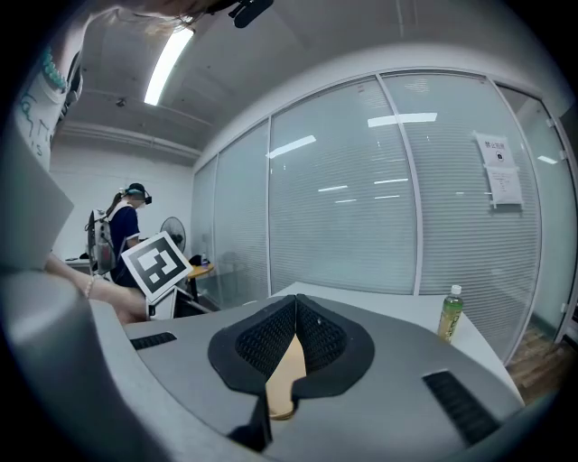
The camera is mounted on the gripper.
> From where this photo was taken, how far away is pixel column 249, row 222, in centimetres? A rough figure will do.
~132 centimetres.
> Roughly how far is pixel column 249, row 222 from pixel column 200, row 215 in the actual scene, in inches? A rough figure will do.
~55 inches.
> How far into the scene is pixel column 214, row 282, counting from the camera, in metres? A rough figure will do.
~1.80 metres.
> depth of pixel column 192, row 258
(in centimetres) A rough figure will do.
~148 centimetres.
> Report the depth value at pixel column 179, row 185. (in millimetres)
~2216 millimetres.
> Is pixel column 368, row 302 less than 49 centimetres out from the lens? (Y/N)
N.
